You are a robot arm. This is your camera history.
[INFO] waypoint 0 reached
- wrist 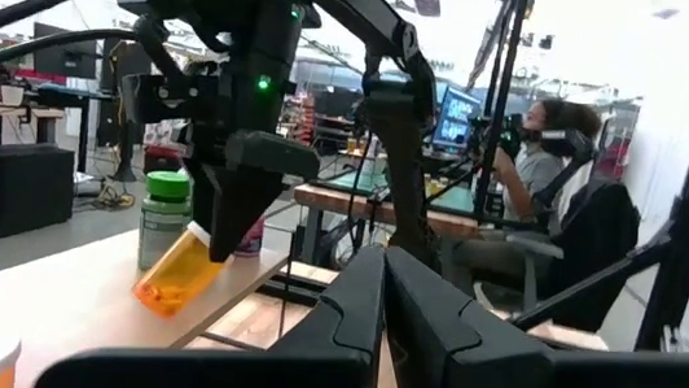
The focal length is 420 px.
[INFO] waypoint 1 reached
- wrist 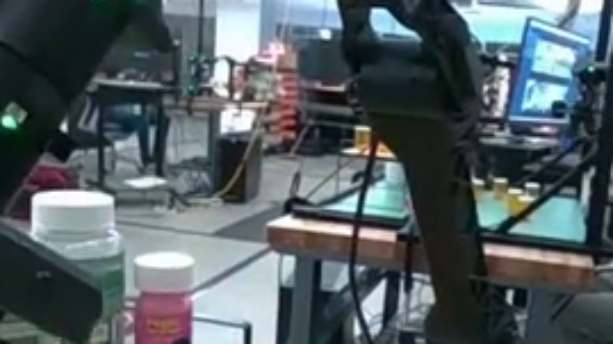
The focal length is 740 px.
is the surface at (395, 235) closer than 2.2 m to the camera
Yes
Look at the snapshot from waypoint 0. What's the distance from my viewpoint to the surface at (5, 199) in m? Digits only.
2.62
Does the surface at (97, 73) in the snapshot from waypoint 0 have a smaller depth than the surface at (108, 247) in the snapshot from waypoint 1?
No
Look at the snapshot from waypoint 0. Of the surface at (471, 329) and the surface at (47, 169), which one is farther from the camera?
surface at (47, 169)
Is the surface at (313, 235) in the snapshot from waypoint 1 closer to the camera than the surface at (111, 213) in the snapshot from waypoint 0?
Yes
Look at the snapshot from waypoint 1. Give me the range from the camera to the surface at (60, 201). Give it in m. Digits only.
0.49
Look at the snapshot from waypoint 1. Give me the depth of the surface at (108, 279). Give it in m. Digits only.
0.49
